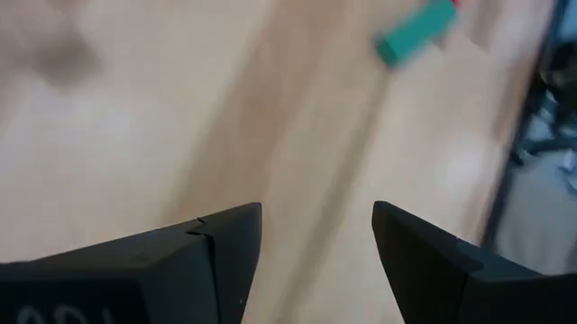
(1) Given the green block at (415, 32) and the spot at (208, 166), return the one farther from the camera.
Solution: the green block at (415, 32)
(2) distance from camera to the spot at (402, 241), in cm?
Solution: 8.4 cm
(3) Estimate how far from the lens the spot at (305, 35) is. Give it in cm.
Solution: 20.3 cm
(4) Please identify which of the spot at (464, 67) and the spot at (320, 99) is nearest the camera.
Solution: the spot at (320, 99)
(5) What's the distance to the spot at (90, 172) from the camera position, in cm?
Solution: 15.8 cm
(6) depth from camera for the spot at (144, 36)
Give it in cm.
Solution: 16.9 cm
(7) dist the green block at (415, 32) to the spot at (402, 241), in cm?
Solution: 19.6 cm
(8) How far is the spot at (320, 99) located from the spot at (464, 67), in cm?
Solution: 14.3 cm
